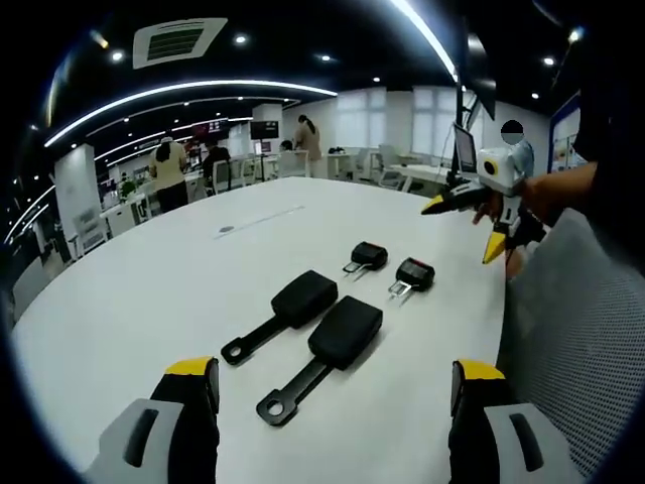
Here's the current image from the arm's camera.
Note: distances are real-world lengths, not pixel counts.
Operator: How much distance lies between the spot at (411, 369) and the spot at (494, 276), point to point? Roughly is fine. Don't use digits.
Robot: two hundred sixty-six millimetres
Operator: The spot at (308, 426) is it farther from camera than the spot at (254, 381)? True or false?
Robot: false
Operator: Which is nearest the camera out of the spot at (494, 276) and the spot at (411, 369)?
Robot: the spot at (411, 369)
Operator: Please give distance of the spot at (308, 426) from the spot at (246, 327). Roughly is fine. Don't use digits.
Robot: one hundred forty-three millimetres
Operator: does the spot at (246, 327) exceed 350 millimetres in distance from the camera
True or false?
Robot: false
